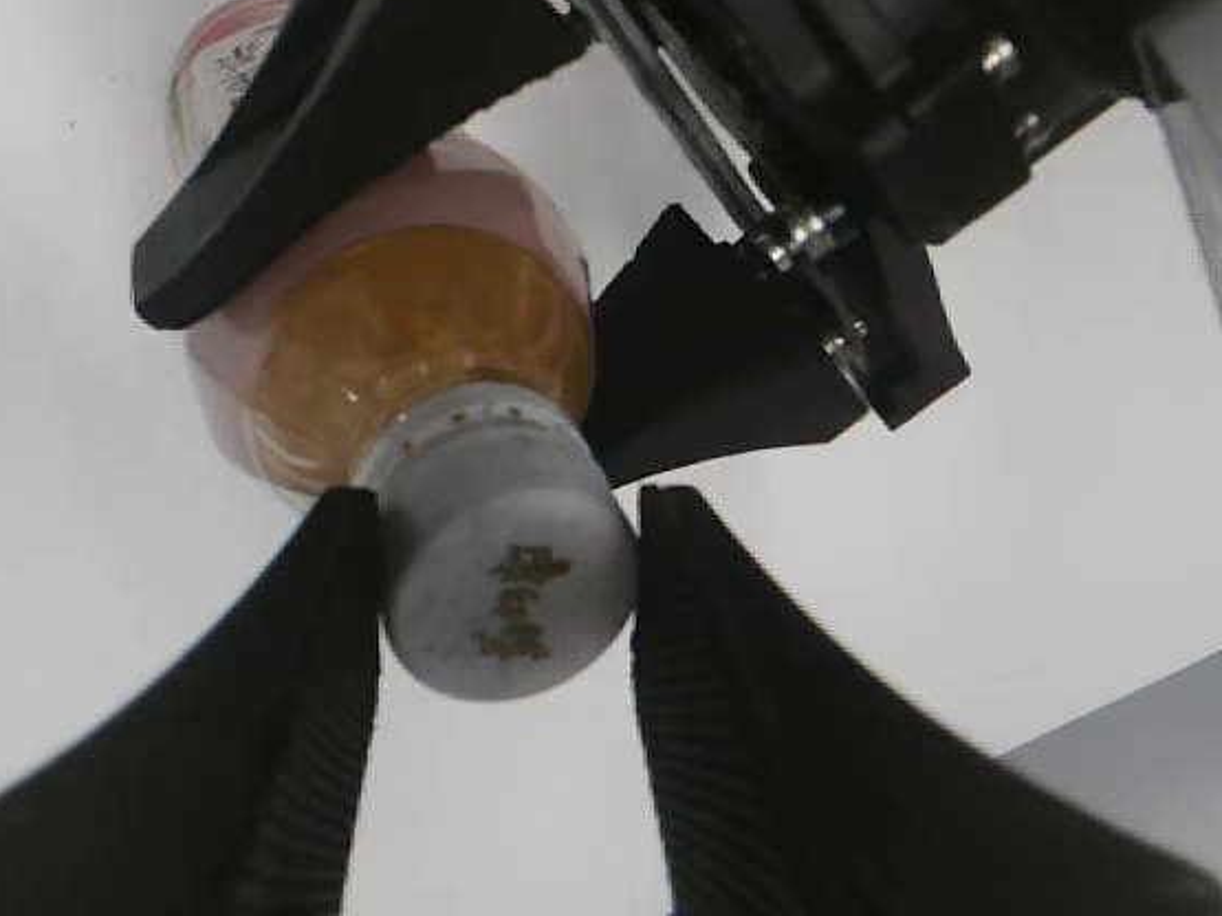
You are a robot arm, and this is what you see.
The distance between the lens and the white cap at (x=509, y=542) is 11.0 cm.
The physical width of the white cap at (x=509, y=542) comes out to 2.5 cm.
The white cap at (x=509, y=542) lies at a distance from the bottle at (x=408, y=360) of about 3.5 cm.
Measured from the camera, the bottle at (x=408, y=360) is 13.7 cm away.
